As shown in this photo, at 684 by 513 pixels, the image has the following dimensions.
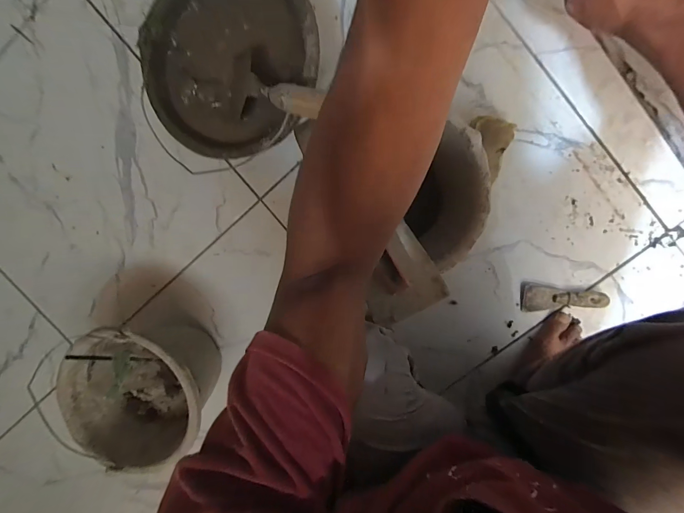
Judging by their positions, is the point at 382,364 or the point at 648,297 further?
the point at 648,297

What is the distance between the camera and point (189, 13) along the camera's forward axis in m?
0.44

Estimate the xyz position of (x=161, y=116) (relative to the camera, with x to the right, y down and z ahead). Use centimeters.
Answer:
(-24.6, -19.1, 44.6)

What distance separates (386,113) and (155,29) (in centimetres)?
45.0

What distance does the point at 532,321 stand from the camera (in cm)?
59.6

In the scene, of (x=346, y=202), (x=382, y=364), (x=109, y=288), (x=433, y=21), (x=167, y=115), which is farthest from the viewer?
(x=109, y=288)

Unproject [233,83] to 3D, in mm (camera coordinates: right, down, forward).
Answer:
(-150, -239, 452)

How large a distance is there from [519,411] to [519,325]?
232mm

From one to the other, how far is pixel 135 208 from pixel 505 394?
27.20 inches

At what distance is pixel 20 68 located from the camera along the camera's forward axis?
596 mm

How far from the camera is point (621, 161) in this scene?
547mm

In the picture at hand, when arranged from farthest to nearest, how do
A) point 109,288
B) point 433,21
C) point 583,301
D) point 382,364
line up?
point 109,288 → point 583,301 → point 382,364 → point 433,21

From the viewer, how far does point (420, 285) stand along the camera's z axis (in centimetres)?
43.2

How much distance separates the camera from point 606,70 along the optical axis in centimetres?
52.5

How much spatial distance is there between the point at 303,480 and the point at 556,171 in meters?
0.60

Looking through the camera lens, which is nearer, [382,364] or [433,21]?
[433,21]

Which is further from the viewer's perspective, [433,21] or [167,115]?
[167,115]

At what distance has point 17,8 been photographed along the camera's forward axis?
0.59 metres

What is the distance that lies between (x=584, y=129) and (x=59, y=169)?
949mm

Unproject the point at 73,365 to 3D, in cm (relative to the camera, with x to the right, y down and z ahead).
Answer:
(-43.2, 17.5, 52.6)

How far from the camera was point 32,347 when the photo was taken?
700 millimetres

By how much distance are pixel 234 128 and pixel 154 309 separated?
0.41m

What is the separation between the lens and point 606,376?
1.046 feet
